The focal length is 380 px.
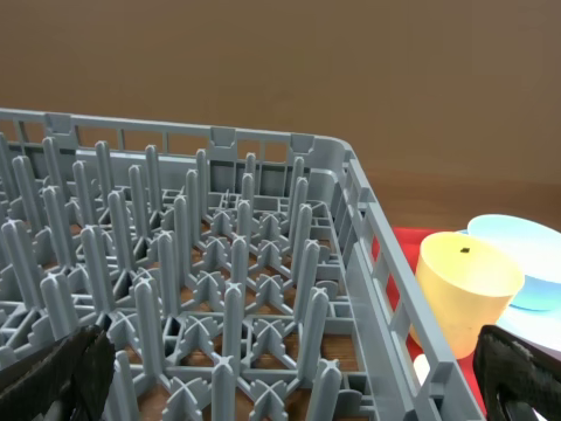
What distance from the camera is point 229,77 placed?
55.1cm

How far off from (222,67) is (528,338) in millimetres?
490

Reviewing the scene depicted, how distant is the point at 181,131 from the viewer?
0.445 m

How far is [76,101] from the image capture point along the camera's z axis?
570 millimetres

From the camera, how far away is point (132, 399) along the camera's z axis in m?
0.200

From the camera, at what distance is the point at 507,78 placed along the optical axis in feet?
1.795

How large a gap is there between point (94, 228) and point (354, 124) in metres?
0.429

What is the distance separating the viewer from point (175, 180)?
0.458 metres

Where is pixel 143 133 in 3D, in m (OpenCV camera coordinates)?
(-0.163, -0.091, 0.456)

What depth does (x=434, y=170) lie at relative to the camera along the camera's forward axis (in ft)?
2.048

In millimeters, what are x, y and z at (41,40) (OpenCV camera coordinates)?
(-327, -233, 527)

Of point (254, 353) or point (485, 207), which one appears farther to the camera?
point (485, 207)

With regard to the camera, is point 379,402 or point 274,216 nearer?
point 379,402

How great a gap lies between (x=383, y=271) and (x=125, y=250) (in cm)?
22.1

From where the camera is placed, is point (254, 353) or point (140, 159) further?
point (140, 159)

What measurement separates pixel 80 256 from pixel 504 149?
0.621 m

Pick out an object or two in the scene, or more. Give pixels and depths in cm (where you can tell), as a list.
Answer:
- yellow cup [466, 287]
- rack wall [380, 269]: 27.7 cm

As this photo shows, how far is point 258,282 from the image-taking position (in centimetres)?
33.4
